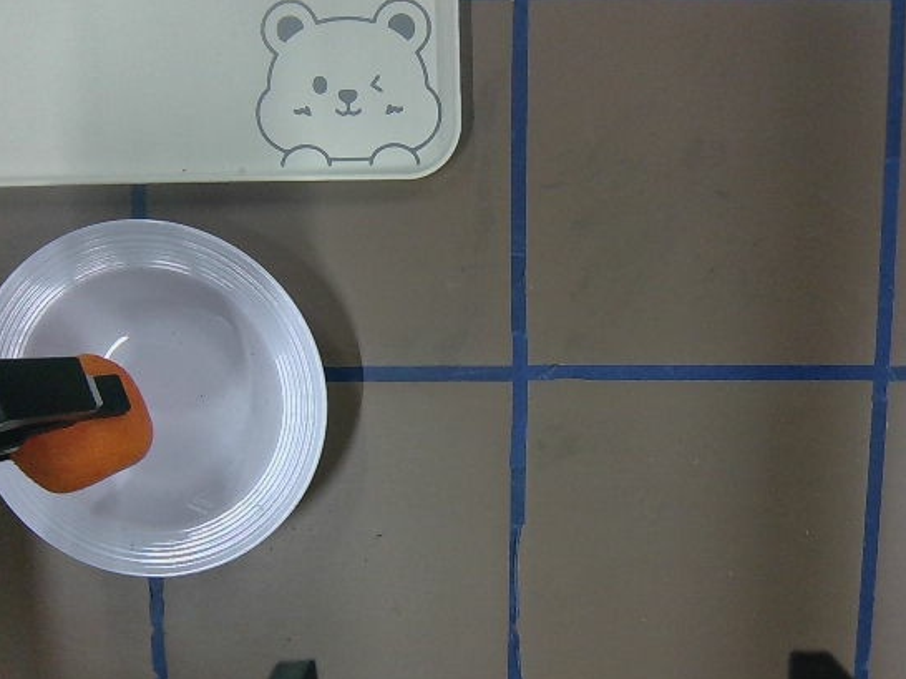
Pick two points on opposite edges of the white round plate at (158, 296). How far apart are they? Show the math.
Physical size ≈ 21.9 cm
Edge pixels: (127, 221), (177, 573)
Size in the image = √((177 − 127)² + (573 − 221)²) = 356 px
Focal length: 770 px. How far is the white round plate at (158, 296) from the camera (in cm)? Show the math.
Distance from the camera = focal length × physical size / size in the image = 770 × 21.9 / 356 = 47.4 cm
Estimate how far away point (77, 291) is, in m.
0.468
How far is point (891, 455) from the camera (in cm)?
50.8
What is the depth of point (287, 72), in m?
0.475
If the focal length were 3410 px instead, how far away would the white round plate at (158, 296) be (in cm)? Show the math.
Distance from the camera = focal length × physical size / size in the image = 3410 × 21.9 / 356 = 209.8 cm
